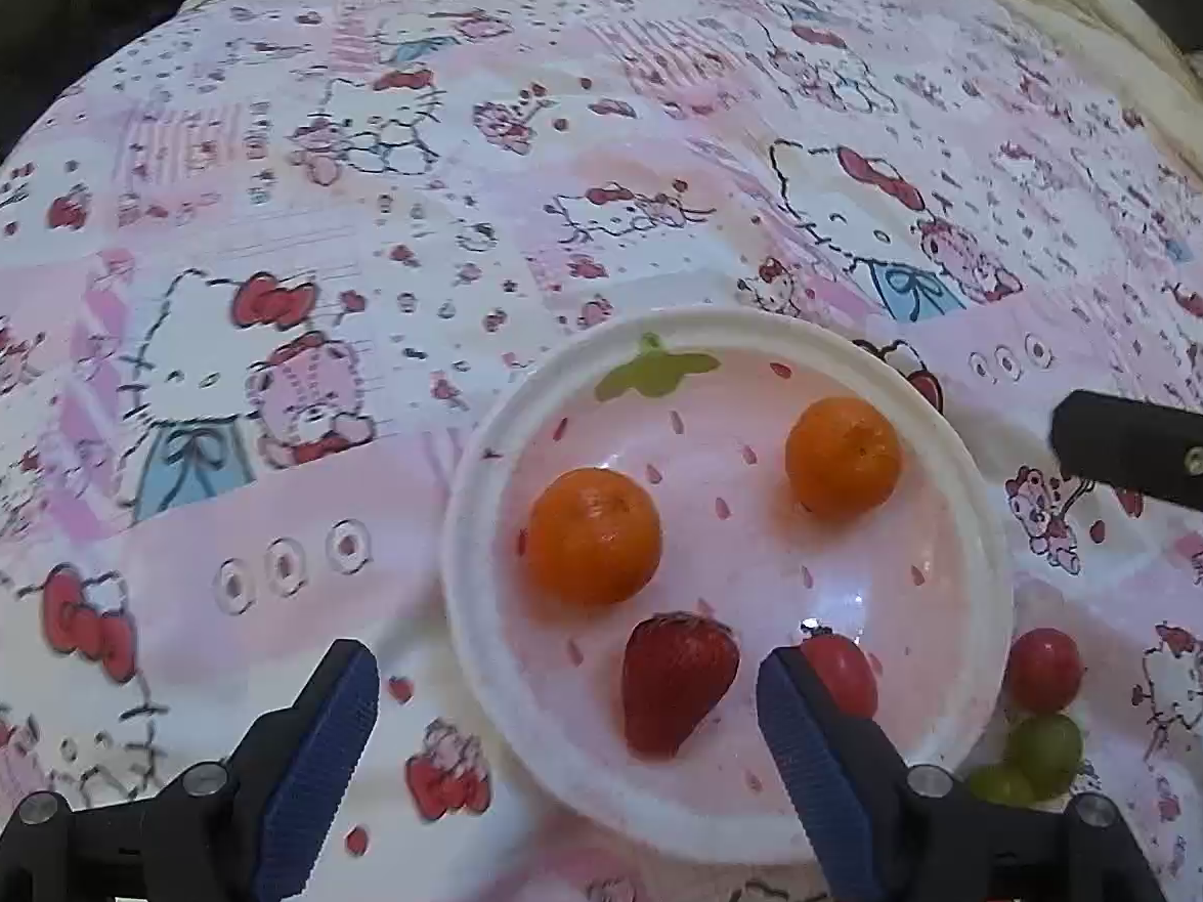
[INFO] the strawberry located at (677, 656) - width (millimetres): 32
[INFO] range the pink plate located at (916, 583) to the red grape located at (1047, 671) (millimetres): 63
[INFO] the bedspread located at (216, 338) depth estimate (millimetres): 236
[INFO] the strawberry located at (677, 656) depth (millimetres): 173
